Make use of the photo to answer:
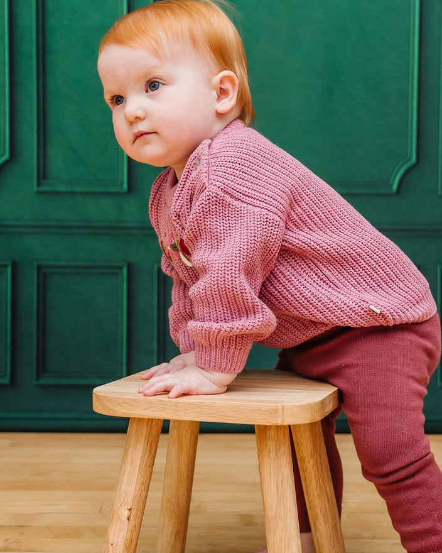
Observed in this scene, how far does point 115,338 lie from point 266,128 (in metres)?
0.78

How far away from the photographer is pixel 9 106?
2.18 metres

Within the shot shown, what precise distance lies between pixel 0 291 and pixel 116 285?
0.35 meters

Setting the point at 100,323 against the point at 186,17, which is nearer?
the point at 186,17

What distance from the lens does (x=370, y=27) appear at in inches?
87.4

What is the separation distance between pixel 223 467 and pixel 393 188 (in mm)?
1009

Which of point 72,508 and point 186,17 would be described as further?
point 72,508

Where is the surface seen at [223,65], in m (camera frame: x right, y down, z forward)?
(0.00, -0.28, 1.00)

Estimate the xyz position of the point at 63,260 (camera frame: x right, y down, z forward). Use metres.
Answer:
(-0.48, -0.05, 2.20)

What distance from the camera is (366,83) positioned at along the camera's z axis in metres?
2.23

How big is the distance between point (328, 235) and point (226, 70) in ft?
0.84

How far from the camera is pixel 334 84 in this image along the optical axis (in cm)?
222

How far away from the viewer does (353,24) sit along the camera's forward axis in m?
2.22

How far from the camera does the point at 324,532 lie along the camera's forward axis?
3.44 ft

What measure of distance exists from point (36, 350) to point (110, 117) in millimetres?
734

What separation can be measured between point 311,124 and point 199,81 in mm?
1294

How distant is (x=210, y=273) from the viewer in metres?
0.88

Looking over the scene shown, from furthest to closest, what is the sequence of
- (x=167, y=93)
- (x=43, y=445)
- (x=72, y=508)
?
(x=43, y=445) → (x=72, y=508) → (x=167, y=93)

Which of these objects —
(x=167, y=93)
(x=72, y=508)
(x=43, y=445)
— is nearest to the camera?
(x=167, y=93)

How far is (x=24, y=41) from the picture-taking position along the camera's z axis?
7.20ft

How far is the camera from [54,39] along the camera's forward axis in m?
2.20

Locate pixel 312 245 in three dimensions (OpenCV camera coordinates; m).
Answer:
(0.12, -0.04, 0.97)

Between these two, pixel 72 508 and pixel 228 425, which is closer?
pixel 72 508
